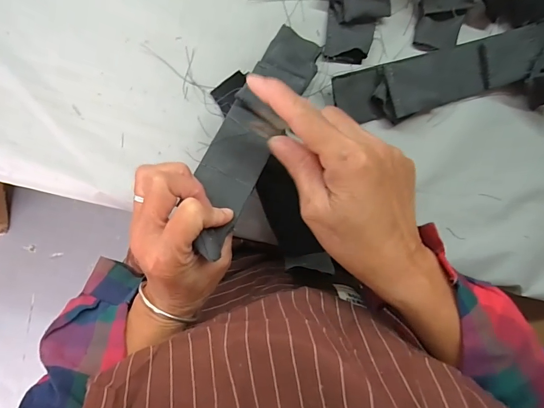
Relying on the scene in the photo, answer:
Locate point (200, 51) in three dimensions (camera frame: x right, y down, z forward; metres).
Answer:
(-0.066, -0.138, 0.333)

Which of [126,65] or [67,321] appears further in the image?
[126,65]

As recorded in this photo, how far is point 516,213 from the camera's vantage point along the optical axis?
377mm

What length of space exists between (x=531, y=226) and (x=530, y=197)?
3.0 cm

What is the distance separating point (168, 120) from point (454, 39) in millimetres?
281

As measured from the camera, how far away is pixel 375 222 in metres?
0.212

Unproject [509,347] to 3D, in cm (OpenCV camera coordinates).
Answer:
(15.5, 9.4, 23.3)

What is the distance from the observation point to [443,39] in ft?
1.161

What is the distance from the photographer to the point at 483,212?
372mm

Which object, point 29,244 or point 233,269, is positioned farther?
point 29,244

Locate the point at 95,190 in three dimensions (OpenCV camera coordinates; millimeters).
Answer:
(-165, -12, 328)

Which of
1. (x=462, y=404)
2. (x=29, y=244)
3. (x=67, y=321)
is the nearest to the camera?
(x=462, y=404)

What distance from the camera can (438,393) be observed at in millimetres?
187

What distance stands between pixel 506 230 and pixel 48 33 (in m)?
0.472

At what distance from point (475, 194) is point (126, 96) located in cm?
35.5

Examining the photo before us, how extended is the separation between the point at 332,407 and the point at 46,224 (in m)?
1.117

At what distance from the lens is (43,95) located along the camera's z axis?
1.034 ft

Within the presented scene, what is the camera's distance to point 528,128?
1.207 ft

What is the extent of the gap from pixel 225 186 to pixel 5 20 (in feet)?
0.800

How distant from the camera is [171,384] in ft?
0.585

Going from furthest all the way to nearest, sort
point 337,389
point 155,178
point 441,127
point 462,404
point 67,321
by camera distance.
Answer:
point 441,127
point 67,321
point 155,178
point 462,404
point 337,389

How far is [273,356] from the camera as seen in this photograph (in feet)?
0.589

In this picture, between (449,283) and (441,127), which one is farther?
(441,127)
